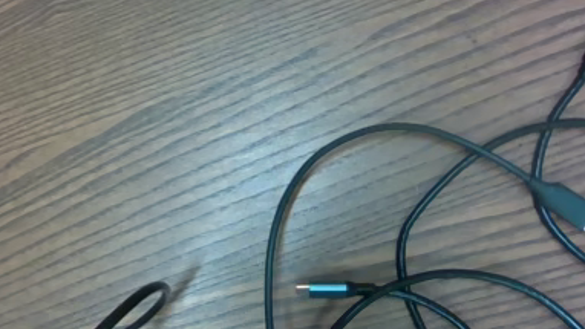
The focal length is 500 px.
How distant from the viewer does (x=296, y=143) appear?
0.298 metres

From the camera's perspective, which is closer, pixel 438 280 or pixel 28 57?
pixel 438 280

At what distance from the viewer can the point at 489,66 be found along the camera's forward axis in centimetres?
30.3

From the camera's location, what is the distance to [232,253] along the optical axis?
0.290 metres

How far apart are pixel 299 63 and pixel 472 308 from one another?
0.169 m

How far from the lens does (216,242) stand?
0.955 ft

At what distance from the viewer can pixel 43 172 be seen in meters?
0.298

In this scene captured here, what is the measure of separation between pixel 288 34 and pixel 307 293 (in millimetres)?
154

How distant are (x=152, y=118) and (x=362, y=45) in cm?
13.4

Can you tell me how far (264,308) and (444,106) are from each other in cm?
15.5

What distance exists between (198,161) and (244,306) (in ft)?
0.297

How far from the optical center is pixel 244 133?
0.300m

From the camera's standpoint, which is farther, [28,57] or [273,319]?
[28,57]

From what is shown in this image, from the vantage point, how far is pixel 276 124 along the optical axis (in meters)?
0.300

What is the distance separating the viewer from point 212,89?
30.4 centimetres

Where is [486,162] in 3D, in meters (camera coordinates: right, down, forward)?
(0.106, 0.000, 0.296)

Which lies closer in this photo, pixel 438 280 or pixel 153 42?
pixel 438 280

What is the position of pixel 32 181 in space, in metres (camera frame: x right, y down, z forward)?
(-0.166, 0.010, 0.297)

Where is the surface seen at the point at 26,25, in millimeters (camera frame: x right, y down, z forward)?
(-176, -93, 311)

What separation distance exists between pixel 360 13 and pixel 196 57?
0.333 feet

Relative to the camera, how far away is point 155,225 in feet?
0.960
